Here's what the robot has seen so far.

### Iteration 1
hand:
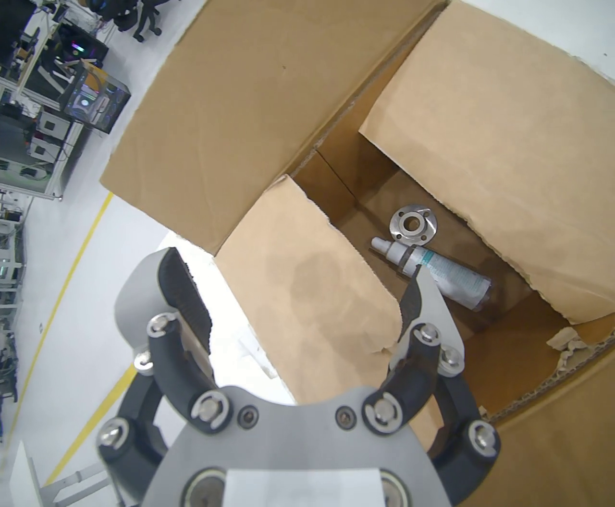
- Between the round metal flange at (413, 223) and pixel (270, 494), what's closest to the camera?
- pixel (270, 494)
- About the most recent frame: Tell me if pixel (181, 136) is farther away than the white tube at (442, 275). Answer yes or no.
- no

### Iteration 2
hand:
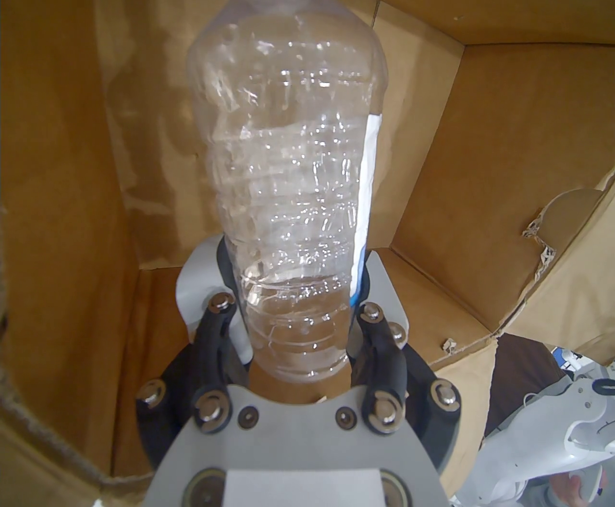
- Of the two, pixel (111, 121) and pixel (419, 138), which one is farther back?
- pixel (419, 138)
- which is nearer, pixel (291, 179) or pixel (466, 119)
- pixel (291, 179)
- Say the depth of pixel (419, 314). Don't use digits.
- twenty-one centimetres
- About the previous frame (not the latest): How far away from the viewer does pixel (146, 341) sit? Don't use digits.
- eight centimetres
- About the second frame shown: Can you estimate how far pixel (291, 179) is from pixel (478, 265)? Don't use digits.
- twenty-two centimetres
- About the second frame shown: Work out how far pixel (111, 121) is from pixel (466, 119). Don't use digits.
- twenty-nine centimetres
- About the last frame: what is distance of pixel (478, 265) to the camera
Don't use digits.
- twenty-one centimetres
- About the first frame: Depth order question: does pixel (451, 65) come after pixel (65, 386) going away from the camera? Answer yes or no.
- no
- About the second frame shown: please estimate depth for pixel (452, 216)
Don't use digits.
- twenty-three centimetres
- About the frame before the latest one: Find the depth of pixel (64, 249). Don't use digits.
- two hundred thirty-one centimetres
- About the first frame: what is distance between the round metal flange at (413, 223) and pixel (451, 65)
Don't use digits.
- eighteen centimetres
